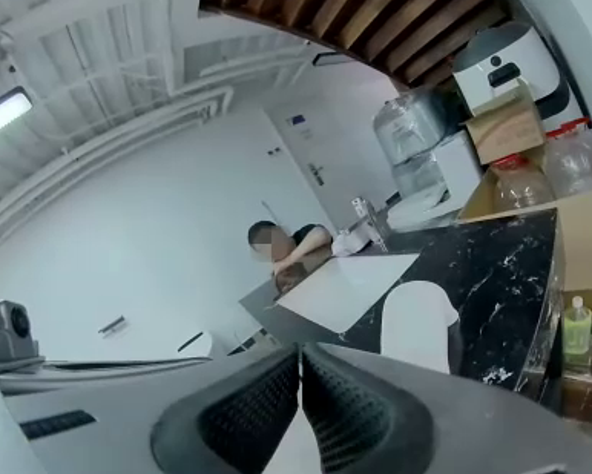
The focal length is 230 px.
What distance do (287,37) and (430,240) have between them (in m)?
2.898

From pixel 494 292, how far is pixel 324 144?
3.123 metres

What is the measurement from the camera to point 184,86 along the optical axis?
6.006 feet

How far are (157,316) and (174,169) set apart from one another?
1.556 m

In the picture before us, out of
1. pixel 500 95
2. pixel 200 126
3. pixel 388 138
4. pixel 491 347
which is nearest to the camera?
pixel 491 347

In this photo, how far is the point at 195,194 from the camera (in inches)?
93.50

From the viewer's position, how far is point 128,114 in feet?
6.522

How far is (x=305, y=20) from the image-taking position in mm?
1486

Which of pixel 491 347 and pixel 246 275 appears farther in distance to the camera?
pixel 246 275

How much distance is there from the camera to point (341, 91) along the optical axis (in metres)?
3.295

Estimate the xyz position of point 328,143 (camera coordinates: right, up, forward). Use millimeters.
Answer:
(465, 1322, 3116)

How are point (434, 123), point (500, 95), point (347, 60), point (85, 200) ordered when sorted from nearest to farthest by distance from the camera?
point (500, 95), point (434, 123), point (85, 200), point (347, 60)

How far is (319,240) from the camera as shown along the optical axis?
116.3 cm

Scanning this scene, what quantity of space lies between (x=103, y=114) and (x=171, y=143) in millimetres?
776

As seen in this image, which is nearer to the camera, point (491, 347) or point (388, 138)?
point (491, 347)

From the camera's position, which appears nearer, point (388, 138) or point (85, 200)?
point (388, 138)

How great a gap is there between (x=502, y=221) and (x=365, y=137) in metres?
3.395

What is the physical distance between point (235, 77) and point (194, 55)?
550 mm

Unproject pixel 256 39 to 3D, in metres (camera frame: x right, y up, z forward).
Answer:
(-0.429, 2.118, 2.007)

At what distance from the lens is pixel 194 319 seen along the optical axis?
2.235m

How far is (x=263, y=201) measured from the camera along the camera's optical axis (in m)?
2.665

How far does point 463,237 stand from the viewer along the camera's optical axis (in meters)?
0.463

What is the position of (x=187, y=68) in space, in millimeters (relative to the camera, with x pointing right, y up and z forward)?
(-1094, 1683, 1891)
